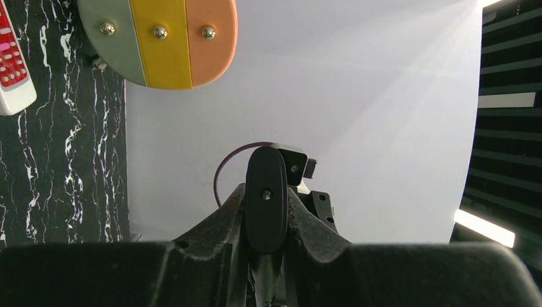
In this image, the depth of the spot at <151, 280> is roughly 32 mm.
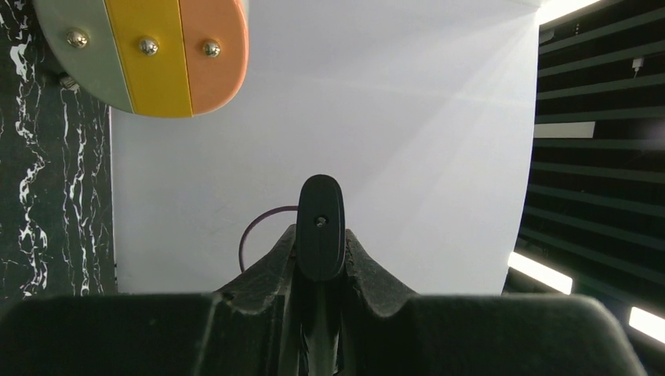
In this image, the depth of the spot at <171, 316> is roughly 33 mm.
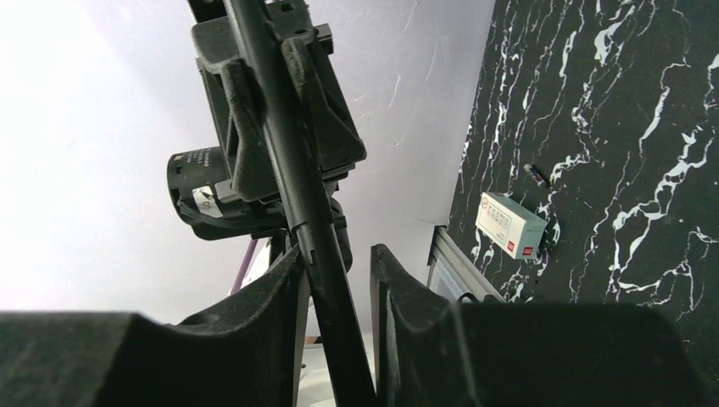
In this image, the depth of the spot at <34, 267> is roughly 656 mm.
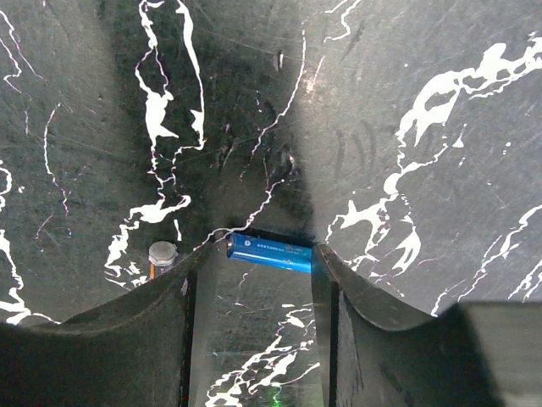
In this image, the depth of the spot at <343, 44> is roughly 109 mm.
